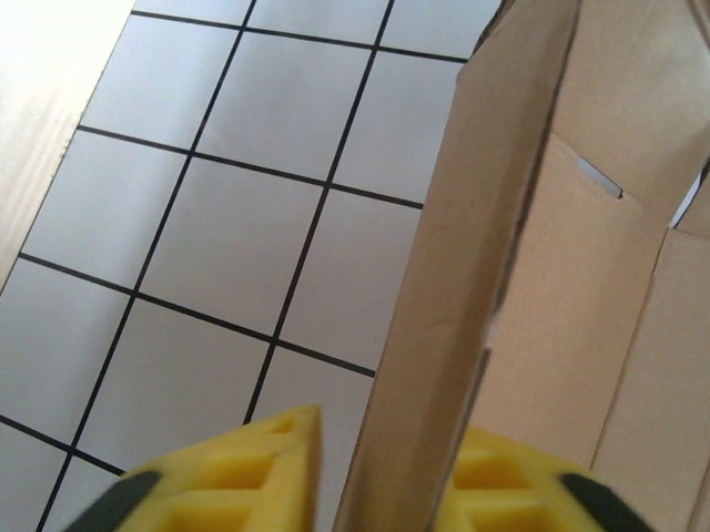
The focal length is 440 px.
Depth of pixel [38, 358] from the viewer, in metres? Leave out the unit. 0.280
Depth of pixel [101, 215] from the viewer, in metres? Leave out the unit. 0.296
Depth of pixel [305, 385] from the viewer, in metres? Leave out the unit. 0.246
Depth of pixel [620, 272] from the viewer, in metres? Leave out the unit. 0.204
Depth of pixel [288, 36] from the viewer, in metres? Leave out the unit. 0.302
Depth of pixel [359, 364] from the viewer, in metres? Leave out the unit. 0.243
